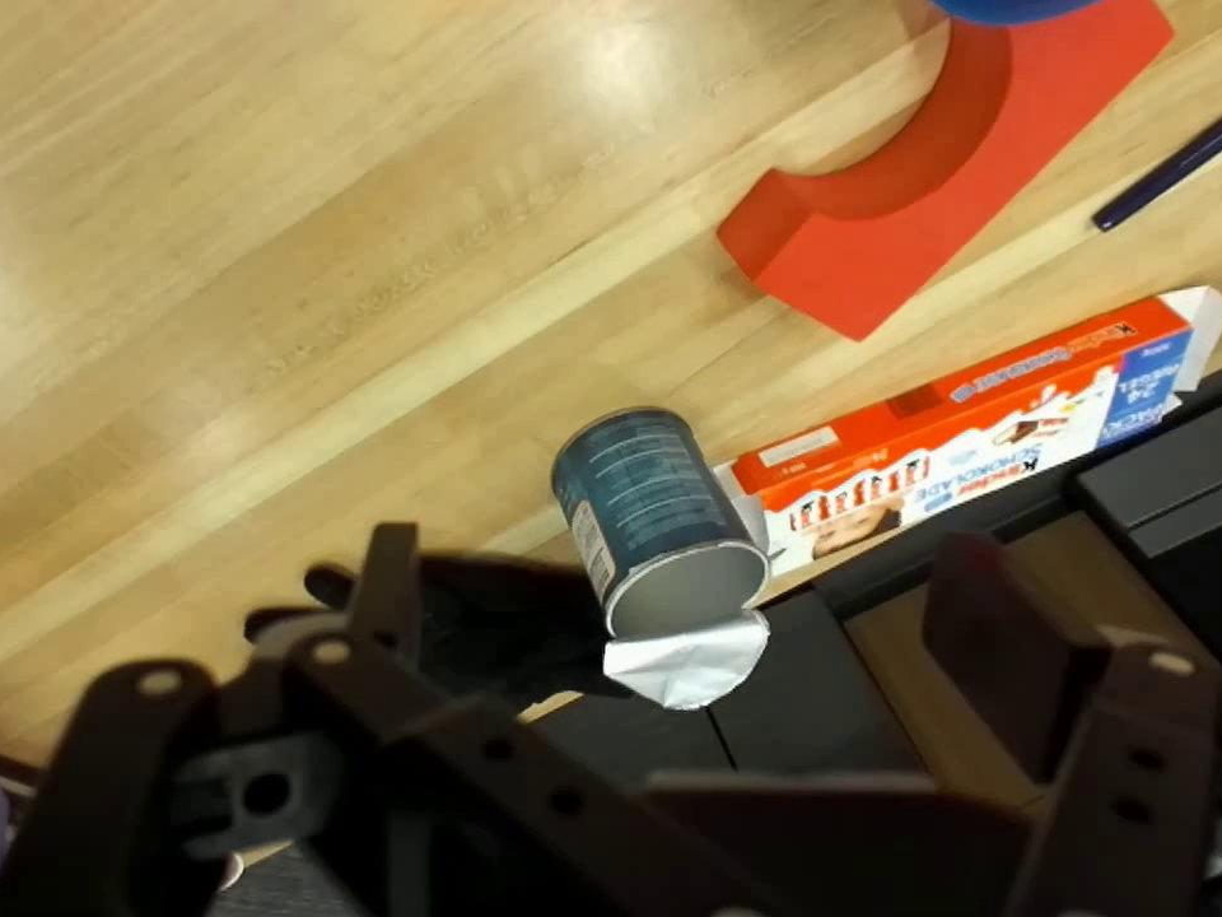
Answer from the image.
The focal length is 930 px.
Looking at the peeled foil lid and the red arch block, what sits nearer the lens is the red arch block.
Looking at the blue-grey can and the orange-and-white chocolate box, what sits nearer the lens is the blue-grey can.
The real-world distance between the orange-and-white chocolate box located at (976, 432) and the blue-grey can located at (646, 496) is approximately 201 mm.
